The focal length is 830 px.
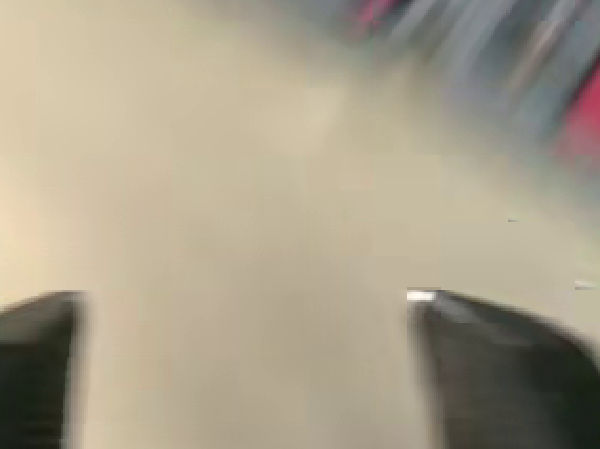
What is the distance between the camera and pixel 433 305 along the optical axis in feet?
0.348

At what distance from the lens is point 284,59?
22.8cm

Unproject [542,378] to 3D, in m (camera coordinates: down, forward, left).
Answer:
(0.014, 0.077, -0.021)

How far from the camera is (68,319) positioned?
0.294ft

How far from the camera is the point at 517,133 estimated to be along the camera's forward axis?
214 mm

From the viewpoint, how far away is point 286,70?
22.6 centimetres

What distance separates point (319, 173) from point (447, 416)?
4.77 inches

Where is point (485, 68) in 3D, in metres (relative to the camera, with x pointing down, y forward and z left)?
(-0.039, 0.219, -0.046)

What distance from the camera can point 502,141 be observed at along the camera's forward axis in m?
0.218

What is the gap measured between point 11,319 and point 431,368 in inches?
2.18

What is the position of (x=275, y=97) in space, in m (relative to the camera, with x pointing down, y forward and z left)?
(-0.034, 0.222, 0.007)

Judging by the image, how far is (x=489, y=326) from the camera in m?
0.088

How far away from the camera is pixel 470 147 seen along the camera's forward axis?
22.4cm

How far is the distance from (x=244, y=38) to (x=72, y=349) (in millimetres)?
153

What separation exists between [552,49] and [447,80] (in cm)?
3.6

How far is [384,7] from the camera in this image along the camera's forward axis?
229mm
